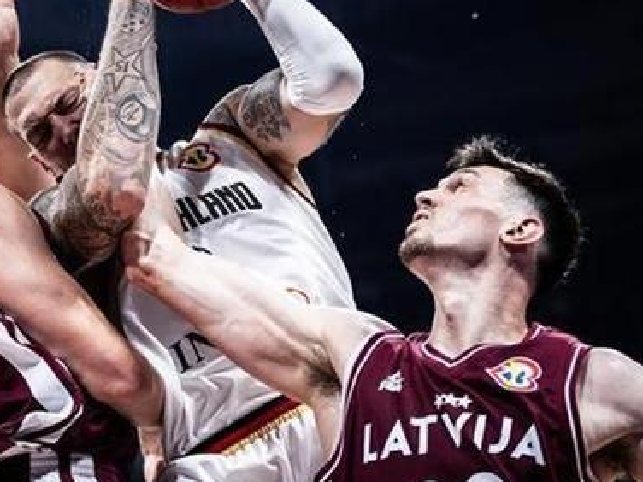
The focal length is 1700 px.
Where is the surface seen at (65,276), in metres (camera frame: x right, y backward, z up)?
(-0.51, -3.38, -0.07)

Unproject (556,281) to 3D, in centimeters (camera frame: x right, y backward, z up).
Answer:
(51, -377, -9)

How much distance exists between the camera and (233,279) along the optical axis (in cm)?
353

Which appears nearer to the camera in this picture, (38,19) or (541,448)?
(541,448)

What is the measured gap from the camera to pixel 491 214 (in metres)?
3.69

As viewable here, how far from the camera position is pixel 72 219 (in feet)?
11.4

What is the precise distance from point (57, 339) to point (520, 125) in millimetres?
16052

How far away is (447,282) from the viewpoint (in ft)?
11.8

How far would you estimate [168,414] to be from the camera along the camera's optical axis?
3537 millimetres

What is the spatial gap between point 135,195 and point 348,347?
1.73 ft

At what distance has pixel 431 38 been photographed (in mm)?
17825

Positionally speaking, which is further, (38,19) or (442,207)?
(38,19)

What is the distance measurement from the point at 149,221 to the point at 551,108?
1581 centimetres

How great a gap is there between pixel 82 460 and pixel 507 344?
88 cm

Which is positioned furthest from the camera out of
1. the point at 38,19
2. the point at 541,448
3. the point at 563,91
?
the point at 563,91

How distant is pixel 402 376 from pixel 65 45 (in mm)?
12539

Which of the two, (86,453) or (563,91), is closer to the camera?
(86,453)

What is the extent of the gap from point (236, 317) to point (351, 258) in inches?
527

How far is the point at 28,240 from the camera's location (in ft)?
11.1

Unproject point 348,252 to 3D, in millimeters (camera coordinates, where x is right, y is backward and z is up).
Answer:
(262, -17003, -110)

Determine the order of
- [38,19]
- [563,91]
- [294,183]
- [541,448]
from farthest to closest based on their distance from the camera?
1. [563,91]
2. [38,19]
3. [294,183]
4. [541,448]

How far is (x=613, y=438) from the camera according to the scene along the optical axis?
3.27 metres

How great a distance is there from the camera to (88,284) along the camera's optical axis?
3.74 meters
